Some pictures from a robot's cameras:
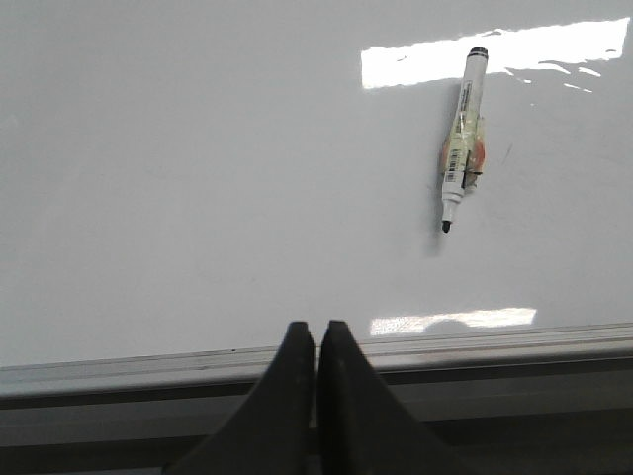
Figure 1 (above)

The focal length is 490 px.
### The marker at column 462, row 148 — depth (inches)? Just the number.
13

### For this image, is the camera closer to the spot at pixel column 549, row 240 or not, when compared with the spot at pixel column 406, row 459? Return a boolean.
false

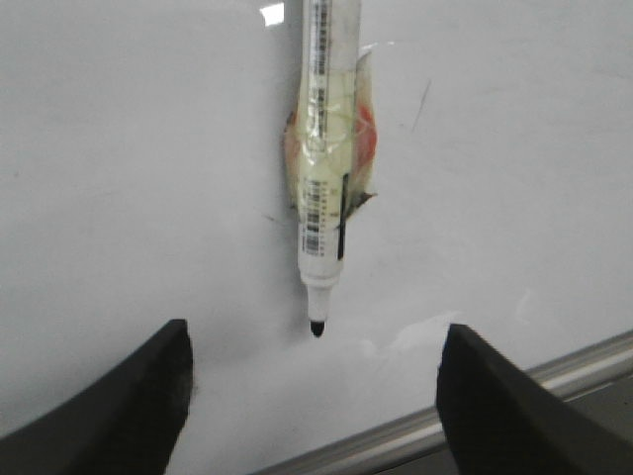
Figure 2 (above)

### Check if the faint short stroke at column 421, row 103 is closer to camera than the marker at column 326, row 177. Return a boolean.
false

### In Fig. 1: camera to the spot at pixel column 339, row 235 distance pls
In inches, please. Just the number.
13

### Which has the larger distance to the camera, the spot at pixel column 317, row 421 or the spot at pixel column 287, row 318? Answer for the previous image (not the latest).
spot at pixel column 287, row 318

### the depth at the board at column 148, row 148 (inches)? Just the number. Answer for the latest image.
6

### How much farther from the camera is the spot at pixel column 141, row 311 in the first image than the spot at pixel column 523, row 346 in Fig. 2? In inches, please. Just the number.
5

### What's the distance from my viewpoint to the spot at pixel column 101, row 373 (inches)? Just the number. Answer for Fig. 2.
7

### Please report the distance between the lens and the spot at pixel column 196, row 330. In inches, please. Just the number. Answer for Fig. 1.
13

